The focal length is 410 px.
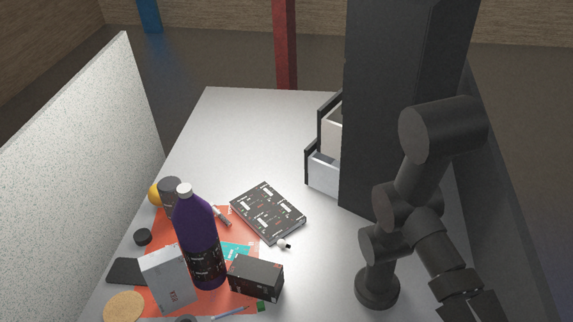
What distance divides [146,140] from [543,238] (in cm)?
191.8

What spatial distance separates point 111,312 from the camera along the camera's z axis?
0.969 metres

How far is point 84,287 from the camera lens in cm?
146.1

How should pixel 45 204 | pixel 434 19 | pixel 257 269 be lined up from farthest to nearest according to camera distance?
pixel 45 204 > pixel 257 269 > pixel 434 19

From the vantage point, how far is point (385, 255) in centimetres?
81.9

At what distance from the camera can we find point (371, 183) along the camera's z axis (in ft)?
3.454

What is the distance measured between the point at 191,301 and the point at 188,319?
49mm

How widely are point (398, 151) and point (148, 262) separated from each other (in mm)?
592

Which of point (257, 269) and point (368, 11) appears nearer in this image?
point (368, 11)

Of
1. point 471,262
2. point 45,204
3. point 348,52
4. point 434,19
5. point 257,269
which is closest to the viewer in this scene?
point 434,19

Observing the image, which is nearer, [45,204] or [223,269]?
[223,269]

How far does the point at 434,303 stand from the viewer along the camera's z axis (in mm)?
955

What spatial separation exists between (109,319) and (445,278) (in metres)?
0.765

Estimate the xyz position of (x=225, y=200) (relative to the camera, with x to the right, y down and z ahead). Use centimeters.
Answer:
(-18.1, 11.6, 122.7)

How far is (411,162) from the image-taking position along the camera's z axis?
59.5 centimetres

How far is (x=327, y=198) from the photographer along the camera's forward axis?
1.215 m

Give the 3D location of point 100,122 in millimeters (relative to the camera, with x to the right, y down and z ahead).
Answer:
(-668, -137, 1490)

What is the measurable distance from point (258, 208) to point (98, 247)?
735 millimetres

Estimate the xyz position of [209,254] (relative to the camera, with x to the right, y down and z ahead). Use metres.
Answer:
(-0.171, 0.208, 0.921)

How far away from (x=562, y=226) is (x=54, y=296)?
221.4 centimetres

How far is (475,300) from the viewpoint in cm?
61.0

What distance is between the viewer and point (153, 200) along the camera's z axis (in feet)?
3.870
